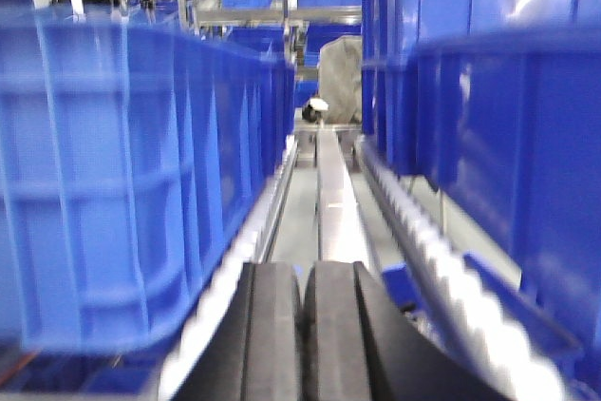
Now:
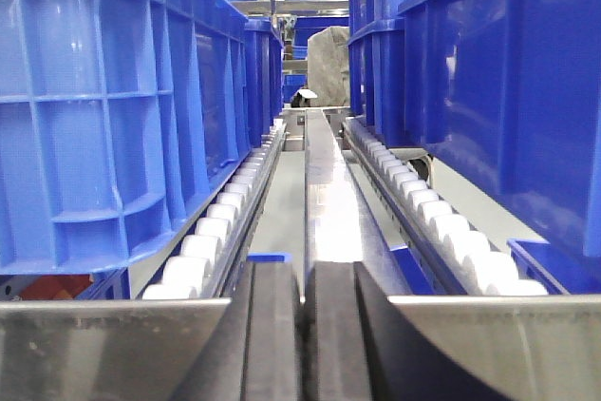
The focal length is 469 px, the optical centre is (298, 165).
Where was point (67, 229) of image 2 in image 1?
[91, 306]
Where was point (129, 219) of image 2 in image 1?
[150, 296]
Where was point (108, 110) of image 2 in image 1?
[134, 200]
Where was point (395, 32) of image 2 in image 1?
[408, 72]
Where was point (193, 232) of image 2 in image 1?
[209, 285]
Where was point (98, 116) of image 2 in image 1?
[123, 204]
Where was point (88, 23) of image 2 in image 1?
[117, 119]
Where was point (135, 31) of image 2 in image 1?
[159, 116]
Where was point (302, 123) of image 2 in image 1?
[314, 141]
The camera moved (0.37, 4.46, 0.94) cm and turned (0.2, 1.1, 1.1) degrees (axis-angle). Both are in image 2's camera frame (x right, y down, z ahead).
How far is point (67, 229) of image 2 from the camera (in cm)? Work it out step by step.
In image 1: (91, 306)
Lens distortion: small
With the camera's turn undone = (91, 306) rotated by (-0.2, -1.1, -1.1) degrees = (83, 313)
Disparity in y = 313 - 229 = 84 px
Pixels from centre = 313 - 165 = 148 px
Depth = (focal length * move down - pixels from centre * move ahead) / disparity = (469 * 4.46 - 148 * 0.94) / 84 = (2091.74 - 139.12) / 84 = 1952.62 / 84 = 23.2 cm
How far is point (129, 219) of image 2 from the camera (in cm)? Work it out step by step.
In image 1: (150, 296)
Lens distortion: small
With the camera's turn undone = (150, 296) rotated by (-0.2, -1.1, -1.1) degrees = (142, 302)
Disparity in y = 302 - 219 = 83 px
Pixels from centre = 302 - 165 = 137 px
Depth = (focal length * move down - pixels from centre * move ahead) / disparity = (469 * 4.46 - 137 * 0.94) / 83 = (2091.74 - 128.78) / 83 = 1962.96 / 83 = 23.7 cm
